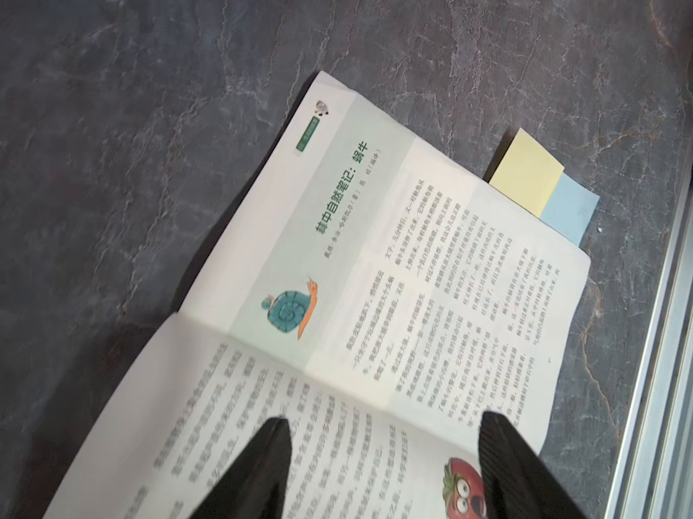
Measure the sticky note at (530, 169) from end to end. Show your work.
True size ≈ 5.2 cm
Edges: (511, 199), (544, 149)
Apparent size = sqrt((544 - 511)^2 + (199 - 149)^2) = 60 px
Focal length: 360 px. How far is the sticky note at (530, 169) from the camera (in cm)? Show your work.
Depth = focal length * true size / apparent size = 360 * 5.2 / 60 = 31.2 cm
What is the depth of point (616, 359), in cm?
30.6
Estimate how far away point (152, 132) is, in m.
0.219
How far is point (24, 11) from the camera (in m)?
0.206
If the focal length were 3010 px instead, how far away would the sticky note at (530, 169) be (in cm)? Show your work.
Depth = focal length * true size / apparent size = 3010 * 5.2 / 60 = 260.9 cm
